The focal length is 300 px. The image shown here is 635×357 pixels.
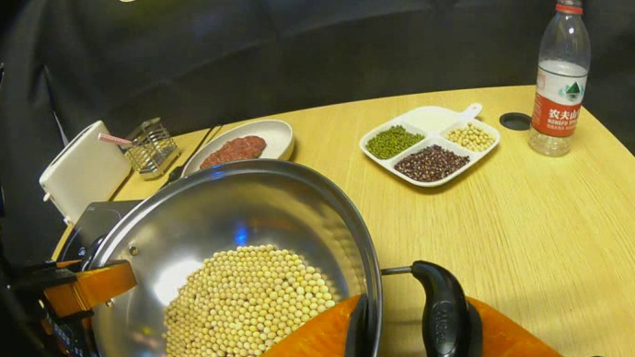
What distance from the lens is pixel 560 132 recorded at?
26.0cm

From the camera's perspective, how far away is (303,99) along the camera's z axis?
0.632 meters

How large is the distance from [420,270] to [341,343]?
0.054 m

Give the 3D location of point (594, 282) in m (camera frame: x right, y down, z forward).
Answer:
(0.220, 0.106, 0.151)

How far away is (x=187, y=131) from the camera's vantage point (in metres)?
0.781

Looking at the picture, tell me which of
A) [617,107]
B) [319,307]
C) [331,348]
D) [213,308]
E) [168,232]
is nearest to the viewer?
[331,348]

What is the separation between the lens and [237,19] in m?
0.533

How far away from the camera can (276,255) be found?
0.238 m

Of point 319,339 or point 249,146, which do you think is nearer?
point 319,339

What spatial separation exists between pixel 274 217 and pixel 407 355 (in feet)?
0.532

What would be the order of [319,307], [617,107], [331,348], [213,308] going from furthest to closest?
[617,107] → [213,308] → [319,307] → [331,348]

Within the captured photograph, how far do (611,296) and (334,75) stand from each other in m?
0.605

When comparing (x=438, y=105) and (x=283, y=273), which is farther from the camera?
(x=438, y=105)

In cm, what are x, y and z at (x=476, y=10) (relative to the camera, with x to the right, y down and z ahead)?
(26.5, -36.2, 40.8)

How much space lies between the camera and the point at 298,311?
19.1 centimetres

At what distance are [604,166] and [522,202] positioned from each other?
0.471 ft

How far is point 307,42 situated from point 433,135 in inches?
13.69

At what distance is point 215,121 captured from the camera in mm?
729

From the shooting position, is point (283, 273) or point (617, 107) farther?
point (617, 107)

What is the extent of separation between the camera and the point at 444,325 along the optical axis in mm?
90

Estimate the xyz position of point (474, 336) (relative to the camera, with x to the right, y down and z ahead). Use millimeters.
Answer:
(51, 66, 81)

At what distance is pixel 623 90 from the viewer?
342 millimetres

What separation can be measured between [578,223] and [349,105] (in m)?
0.478
